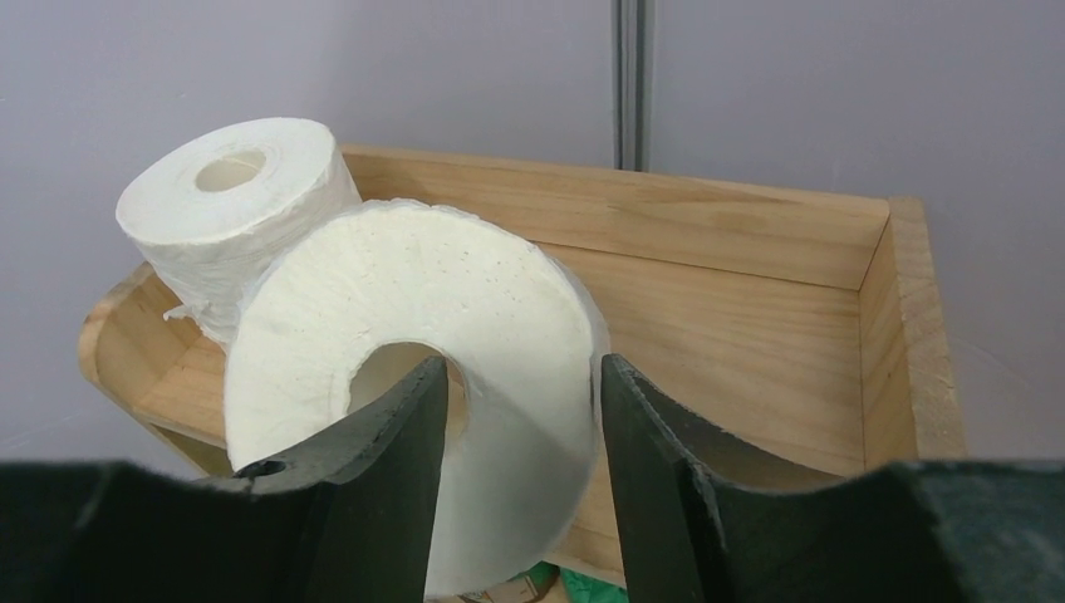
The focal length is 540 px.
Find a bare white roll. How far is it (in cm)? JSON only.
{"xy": [253, 182], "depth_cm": 26.3}
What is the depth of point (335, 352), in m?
0.15
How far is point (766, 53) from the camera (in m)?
0.45
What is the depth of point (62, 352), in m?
0.52
